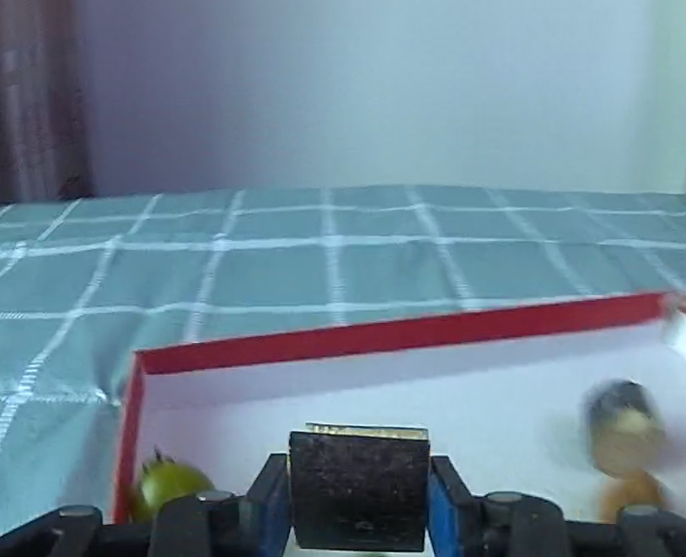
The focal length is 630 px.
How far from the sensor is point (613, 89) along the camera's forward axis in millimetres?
1034

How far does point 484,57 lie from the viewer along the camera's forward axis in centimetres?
107.3

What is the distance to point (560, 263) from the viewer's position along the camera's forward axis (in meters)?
0.486

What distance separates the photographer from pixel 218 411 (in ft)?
0.992

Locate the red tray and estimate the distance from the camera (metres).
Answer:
(398, 335), 0.321 metres

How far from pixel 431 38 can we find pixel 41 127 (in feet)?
2.647

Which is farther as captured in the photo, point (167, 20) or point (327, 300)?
point (167, 20)

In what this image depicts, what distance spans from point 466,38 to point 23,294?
904mm

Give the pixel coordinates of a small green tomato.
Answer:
(168, 484)

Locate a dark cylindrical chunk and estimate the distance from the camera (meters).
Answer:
(360, 489), 0.136 meters

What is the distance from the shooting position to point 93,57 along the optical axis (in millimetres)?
1212

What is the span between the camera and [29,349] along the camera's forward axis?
35.7 centimetres

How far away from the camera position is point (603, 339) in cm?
34.7

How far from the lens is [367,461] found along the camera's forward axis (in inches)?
5.39

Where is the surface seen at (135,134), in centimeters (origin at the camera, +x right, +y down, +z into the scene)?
(-44.2, -31.0, 126.6)

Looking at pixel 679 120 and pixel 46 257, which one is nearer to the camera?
pixel 46 257

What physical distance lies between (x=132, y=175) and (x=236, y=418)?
1.128 m

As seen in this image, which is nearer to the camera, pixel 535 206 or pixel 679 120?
pixel 535 206

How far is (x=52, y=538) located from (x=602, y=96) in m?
1.154

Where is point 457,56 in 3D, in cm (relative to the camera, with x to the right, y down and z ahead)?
(20.4, -40.7, 108.1)
